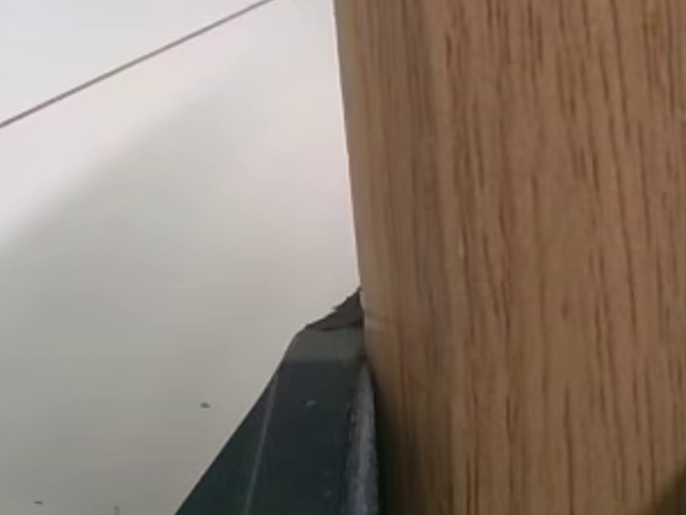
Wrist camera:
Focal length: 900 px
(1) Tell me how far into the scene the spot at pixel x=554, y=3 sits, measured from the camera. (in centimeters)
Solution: 6.9 centimeters.
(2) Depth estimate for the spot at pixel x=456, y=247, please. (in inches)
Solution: 2.8 inches.
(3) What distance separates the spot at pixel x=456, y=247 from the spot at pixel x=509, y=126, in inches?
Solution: 0.4 inches.
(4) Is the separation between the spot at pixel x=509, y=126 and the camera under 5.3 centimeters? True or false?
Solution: False.
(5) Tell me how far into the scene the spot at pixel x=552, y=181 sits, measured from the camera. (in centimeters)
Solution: 7.0 centimeters.
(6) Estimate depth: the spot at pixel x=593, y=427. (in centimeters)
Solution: 7.3 centimeters.
